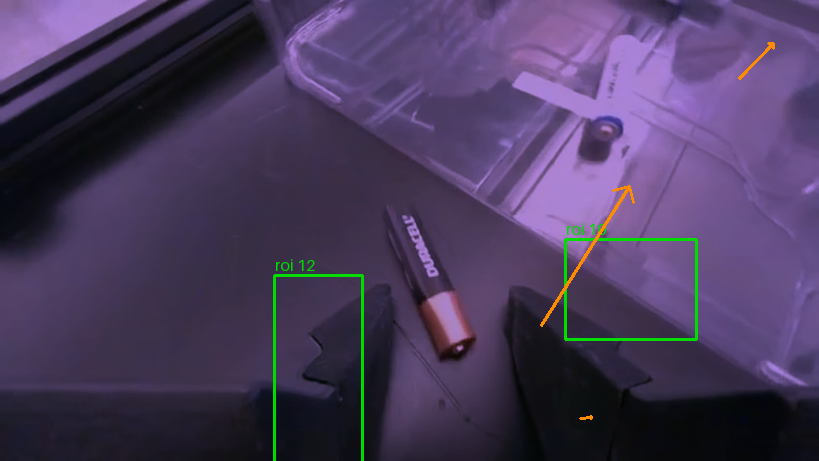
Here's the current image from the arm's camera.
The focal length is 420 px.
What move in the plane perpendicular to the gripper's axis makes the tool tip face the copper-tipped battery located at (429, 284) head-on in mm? 6 millimeters left; 6 millimeters up.
